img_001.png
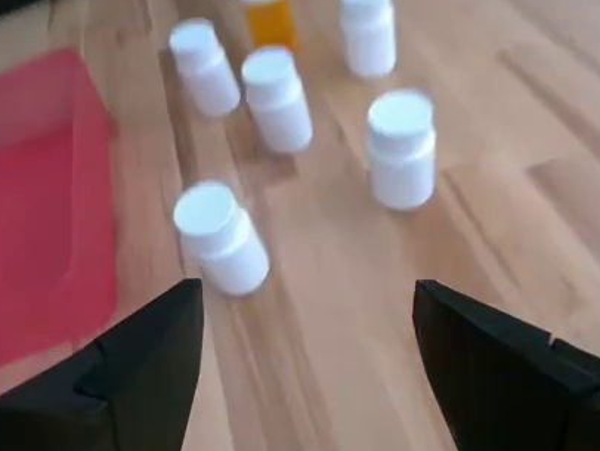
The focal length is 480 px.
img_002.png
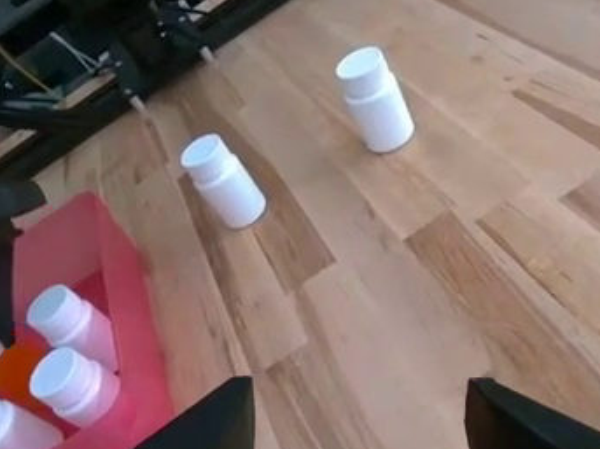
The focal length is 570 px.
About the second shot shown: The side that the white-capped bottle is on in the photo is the left.
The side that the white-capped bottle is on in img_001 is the left.
